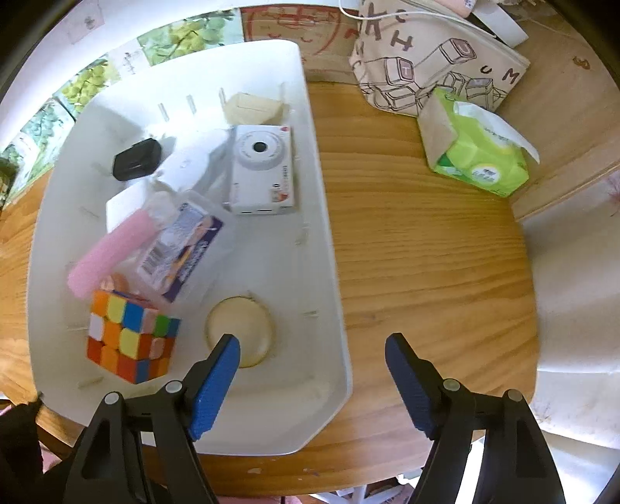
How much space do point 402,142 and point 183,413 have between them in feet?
1.00

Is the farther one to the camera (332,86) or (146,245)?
(332,86)

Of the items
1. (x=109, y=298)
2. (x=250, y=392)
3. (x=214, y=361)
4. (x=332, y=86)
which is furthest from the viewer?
(x=332, y=86)

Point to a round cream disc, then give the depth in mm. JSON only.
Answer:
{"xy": [240, 330], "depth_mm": 165}

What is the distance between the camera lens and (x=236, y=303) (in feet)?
0.55

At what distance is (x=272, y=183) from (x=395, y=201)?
0.12m

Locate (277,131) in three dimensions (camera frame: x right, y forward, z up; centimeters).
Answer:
(-3.3, 19.1, 13.0)

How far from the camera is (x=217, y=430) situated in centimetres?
16.0

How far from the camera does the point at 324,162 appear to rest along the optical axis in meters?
0.22

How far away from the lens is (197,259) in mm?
154

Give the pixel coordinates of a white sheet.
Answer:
(573, 311)

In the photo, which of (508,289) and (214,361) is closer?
(214,361)

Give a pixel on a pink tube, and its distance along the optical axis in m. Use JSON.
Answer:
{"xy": [112, 251], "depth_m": 0.127}

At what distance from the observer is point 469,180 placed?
223mm

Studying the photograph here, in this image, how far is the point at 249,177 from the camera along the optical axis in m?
0.18

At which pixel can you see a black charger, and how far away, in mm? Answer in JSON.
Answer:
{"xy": [136, 158], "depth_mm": 176}

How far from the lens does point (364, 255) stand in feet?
0.68

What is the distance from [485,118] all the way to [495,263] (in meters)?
0.17

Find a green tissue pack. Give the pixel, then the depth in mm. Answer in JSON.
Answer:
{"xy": [477, 152], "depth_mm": 178}

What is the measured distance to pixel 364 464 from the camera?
0.17 meters

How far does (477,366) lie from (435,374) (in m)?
0.19

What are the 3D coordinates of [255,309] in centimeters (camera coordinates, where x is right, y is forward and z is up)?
(-4.2, 16.9, -2.6)

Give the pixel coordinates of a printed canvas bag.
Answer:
[426,57]
